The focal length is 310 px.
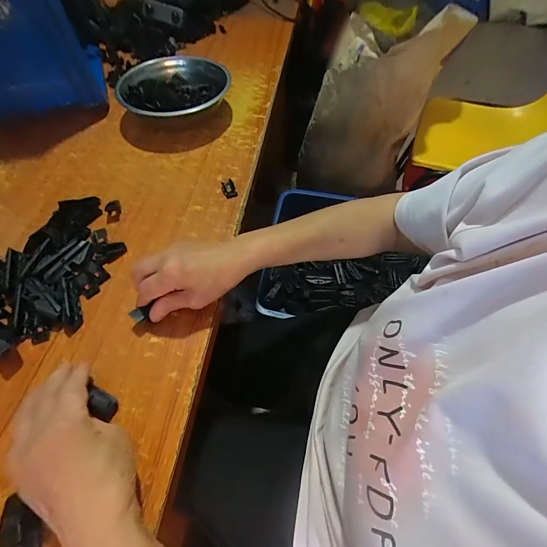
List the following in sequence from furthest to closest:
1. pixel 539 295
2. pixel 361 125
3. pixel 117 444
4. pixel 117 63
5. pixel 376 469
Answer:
pixel 361 125 > pixel 117 63 > pixel 117 444 > pixel 376 469 > pixel 539 295

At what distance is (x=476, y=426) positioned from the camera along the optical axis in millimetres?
183

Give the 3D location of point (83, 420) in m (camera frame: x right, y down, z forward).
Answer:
(-0.157, 0.121, 0.259)

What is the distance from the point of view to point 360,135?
90.2 cm

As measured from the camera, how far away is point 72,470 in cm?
23.4

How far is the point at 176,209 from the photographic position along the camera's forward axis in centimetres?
47.3

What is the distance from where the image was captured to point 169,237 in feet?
1.46

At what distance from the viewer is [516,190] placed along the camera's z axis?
227 millimetres

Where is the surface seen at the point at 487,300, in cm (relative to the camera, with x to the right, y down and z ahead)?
(14.3, 1.8, 21.0)

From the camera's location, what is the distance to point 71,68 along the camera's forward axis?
53.5cm

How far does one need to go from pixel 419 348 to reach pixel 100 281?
0.38 metres

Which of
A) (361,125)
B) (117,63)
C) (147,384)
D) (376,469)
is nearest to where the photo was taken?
(376,469)

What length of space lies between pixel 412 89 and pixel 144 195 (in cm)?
74.7

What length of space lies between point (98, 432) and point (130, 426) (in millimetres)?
62

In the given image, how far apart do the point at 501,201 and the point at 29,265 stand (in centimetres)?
51.8

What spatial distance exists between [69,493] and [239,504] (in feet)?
0.73

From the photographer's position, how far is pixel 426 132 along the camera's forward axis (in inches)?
41.40

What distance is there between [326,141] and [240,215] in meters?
0.59

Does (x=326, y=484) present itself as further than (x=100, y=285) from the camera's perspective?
No

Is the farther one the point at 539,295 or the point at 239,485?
the point at 239,485

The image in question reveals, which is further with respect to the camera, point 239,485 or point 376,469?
point 239,485

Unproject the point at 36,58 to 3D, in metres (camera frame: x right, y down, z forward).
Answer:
(-0.390, -0.355, 0.517)

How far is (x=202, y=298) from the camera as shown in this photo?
0.36m
